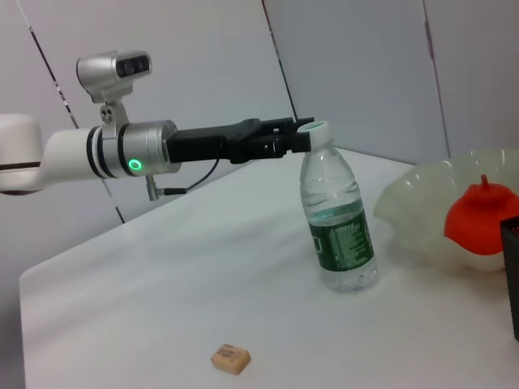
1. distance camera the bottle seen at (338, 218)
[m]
That's 0.492 metres.
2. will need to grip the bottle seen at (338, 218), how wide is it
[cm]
Around 5.9 centimetres, I'd say.
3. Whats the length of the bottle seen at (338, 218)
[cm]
That's around 18.2 centimetres.
